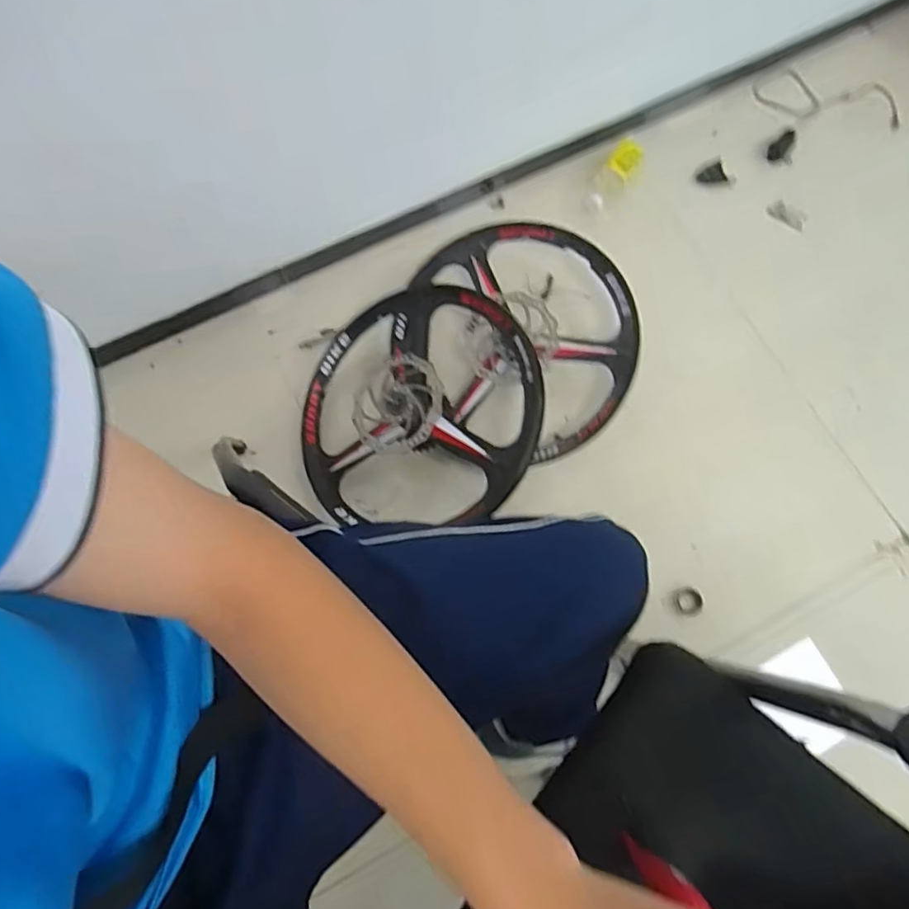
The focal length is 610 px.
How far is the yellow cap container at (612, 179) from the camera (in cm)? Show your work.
Edge pixels: (637, 141), (592, 210)
Real size: about 15.4 cm
Size in pixels = sqrt((637 - 592)^2 + (210 - 141)^2) = 82 px
Distance from the camera = focal length * real size / size in pixels = 610 * 15.4 / 82 = 114.6 cm
